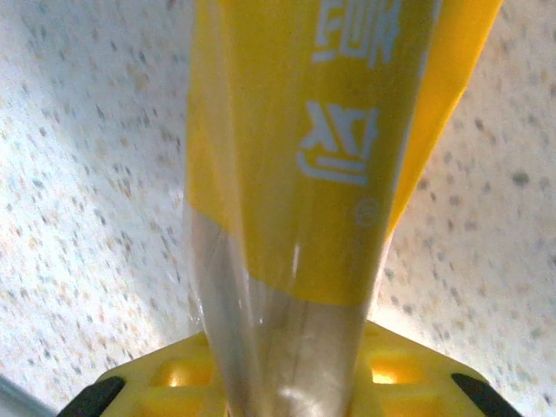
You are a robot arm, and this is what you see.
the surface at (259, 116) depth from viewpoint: 0.072 m
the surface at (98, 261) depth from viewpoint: 0.127 m
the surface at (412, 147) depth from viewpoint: 0.087 m
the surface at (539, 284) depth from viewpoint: 0.089 m
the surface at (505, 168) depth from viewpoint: 0.084 m
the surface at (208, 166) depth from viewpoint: 0.099 m
